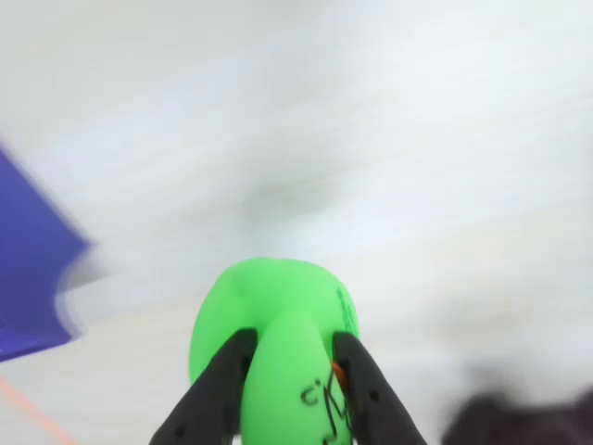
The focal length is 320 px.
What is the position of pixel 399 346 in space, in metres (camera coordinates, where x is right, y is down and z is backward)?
(0.075, 0.060, -0.187)

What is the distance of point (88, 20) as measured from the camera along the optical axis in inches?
5.96

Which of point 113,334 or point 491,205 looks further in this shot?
point 113,334

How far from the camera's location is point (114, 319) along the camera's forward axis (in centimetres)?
21.4

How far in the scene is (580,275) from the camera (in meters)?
0.162

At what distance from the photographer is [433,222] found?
0.549 feet

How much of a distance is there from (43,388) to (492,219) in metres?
0.317

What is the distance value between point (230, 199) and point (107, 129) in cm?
7.3

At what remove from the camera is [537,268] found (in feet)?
0.541

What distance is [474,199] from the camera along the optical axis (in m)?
0.161

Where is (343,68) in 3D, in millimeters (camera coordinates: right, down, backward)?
(34, -83, -152)

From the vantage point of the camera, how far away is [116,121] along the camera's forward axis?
6.59 inches

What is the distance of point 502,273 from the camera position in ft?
0.553

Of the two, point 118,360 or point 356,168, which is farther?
point 118,360

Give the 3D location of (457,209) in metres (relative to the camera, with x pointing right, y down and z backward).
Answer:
(0.095, -0.017, -0.164)

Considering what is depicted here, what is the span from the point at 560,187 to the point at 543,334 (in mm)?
79

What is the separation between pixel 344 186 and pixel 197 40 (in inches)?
3.89

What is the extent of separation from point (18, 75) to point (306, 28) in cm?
14.8

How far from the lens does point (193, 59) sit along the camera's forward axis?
0.506 ft

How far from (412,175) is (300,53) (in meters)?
0.080

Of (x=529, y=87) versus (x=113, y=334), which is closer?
(x=529, y=87)
